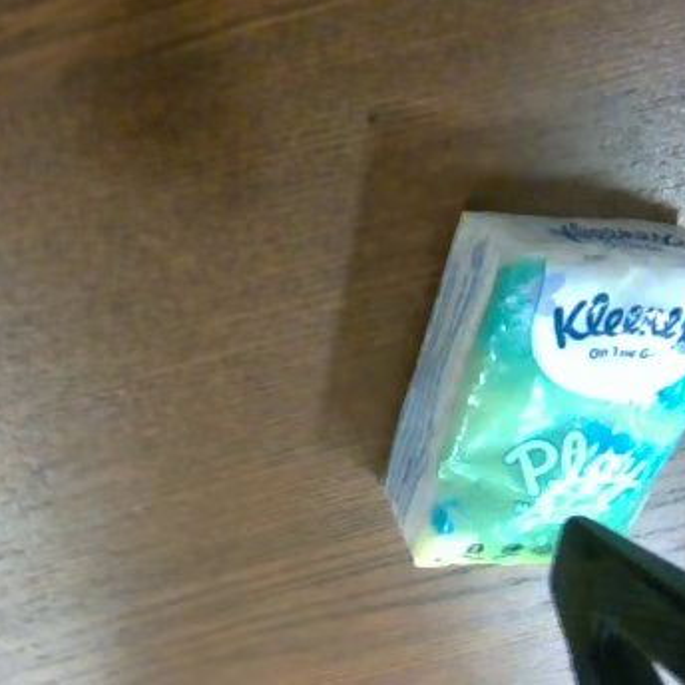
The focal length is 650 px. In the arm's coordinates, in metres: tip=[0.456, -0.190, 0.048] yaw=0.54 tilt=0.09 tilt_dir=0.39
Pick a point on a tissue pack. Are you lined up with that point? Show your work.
Tissue pack: at (594, 309)
Where the gripper would land: (223, 371)
Error right in the picture ≈ 0.062 m
Error up in the picture ≈ 0.028 m
Picture right, in the arm's axes = (cos(yaw), sin(yaw)) = (cos(0.54), sin(0.54)) = (0.858, 0.514)
Picture up, in the arm's axes = (-sin(yaw), cos(yaw)) = (-0.514, 0.858)
Move = error right × picture right + error up × picture up = 0.062 × (0.858, 0.514) + 0.028 × (-0.514, 0.858) = (0.039, 0.056) m
Goal = tip + move = (0.456, -0.190) + (0.039, 0.056) = (0.495, -0.134) m
Length of the move = √(0.039² + 0.056²) = 0.068 m
Lined up (within 0.02 m)? 0.068 ≥ 0.02, so no
